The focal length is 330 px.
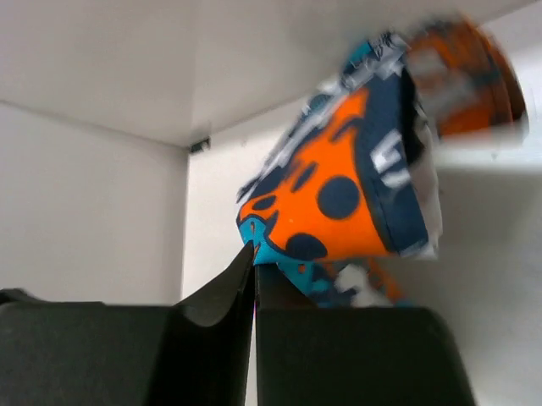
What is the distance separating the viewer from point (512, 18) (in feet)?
1.302

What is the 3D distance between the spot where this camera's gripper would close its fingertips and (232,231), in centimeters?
64.6

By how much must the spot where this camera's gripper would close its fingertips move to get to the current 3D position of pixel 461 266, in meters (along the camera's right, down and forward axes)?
(0.245, 0.056, 0.263)

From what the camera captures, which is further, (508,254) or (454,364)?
(508,254)

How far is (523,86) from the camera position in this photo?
1.254 ft

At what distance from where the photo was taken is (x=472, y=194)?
411 millimetres

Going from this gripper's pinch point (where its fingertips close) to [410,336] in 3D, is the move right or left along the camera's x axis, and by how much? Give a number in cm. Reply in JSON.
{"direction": "right", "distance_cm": 2.0}

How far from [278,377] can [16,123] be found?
96.5cm

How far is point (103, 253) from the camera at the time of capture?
34.41 inches

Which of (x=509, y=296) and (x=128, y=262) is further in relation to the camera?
(x=128, y=262)

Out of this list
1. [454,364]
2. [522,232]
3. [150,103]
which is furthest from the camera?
[150,103]

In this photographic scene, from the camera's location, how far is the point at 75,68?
547 millimetres

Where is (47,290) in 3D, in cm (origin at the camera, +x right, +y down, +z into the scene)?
(-53.1, 19.4, 78.2)

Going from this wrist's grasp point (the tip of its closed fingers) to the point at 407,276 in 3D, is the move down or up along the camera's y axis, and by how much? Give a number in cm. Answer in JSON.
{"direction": "down", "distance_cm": 7.7}

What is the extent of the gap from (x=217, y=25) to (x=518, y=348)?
52.8 cm

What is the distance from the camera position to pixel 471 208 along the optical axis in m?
0.410

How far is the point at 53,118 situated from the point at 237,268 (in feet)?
2.899

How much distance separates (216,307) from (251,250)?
5.2cm

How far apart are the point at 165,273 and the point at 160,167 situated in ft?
1.043

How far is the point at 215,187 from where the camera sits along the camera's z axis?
0.863 metres

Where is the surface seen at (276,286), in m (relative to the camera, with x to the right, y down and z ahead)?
(0.001, 0.021, 0.092)

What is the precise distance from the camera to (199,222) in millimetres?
908

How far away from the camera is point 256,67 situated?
21.01 inches

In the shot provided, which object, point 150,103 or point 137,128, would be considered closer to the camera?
point 150,103

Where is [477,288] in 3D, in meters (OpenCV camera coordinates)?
(0.249, 0.095, 0.398)

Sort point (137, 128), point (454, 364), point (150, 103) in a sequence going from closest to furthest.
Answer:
point (454, 364) < point (150, 103) < point (137, 128)

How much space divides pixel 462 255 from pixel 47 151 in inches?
35.34
